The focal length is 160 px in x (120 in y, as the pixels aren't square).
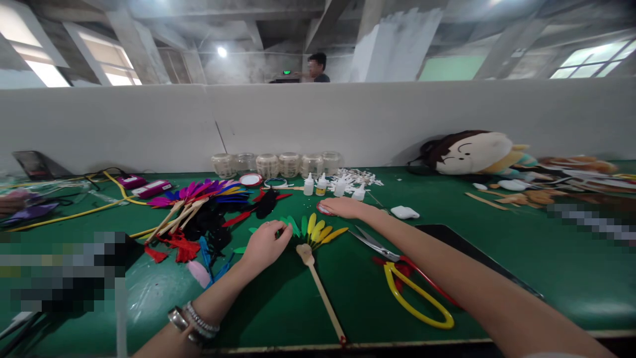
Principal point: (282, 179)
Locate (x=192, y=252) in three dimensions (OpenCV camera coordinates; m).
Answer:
(-0.182, 0.196, 0.316)

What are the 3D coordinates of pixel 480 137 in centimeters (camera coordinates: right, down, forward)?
(65.2, -18.0, 51.3)

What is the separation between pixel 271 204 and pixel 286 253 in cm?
18.5

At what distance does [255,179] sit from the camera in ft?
1.84

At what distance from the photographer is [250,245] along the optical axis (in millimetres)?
283

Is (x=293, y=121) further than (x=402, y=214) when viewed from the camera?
Yes

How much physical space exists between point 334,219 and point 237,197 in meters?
0.29

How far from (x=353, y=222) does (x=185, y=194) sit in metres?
0.50

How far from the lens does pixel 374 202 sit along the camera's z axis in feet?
1.53

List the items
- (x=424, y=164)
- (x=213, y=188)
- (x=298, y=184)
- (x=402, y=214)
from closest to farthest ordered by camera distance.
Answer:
(x=402, y=214), (x=213, y=188), (x=298, y=184), (x=424, y=164)

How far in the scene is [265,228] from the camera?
28.7 cm

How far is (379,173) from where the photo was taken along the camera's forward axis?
0.64 metres

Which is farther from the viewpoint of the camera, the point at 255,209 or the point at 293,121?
the point at 293,121

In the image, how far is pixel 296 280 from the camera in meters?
0.26

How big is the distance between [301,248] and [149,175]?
2.488 feet

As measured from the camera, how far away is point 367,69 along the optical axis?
59.29 inches

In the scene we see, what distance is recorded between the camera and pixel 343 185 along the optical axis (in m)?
0.48

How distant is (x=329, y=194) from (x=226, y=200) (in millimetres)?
321

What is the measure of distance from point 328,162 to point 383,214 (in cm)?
36.9

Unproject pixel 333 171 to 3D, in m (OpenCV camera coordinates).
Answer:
(0.207, -0.041, 0.635)

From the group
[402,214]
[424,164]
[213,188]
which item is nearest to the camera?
[402,214]

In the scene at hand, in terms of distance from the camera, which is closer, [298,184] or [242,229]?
[242,229]

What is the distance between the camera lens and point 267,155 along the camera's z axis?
1.932 ft
